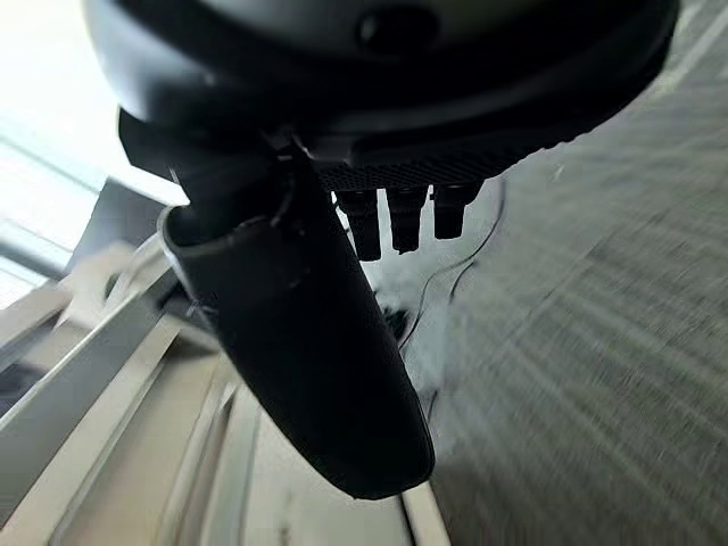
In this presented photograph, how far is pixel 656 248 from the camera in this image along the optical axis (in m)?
0.595

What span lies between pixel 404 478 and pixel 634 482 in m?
0.542

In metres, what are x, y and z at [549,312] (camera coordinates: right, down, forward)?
(0.386, 0.055, 0.703)

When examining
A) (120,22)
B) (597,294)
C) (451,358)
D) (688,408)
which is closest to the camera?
(120,22)

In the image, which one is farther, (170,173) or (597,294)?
(597,294)

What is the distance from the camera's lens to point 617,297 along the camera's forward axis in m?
0.605

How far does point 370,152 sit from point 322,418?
0.056m

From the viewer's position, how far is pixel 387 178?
7.8 centimetres

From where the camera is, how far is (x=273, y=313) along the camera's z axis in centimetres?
6.2

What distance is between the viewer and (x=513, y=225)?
95.1 cm

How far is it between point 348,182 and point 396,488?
7.9 centimetres

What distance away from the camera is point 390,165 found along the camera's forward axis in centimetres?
6.8

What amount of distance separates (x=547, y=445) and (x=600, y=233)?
1.430 ft

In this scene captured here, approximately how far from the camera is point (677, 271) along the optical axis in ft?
1.801

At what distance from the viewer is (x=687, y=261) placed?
1.784 feet

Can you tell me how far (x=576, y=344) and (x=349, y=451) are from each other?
0.669 meters

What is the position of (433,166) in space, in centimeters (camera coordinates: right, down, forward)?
(1.4, -2.4, 6.8)

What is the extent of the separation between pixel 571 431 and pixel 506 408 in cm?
13.2

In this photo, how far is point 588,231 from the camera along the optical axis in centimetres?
73.1

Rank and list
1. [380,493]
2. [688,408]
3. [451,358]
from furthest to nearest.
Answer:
[451,358], [688,408], [380,493]

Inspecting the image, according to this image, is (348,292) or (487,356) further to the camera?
(487,356)

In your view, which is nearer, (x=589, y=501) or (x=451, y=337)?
(x=589, y=501)

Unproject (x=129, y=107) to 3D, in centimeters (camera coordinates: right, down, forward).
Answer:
(-3.3, -2.5, 4.9)
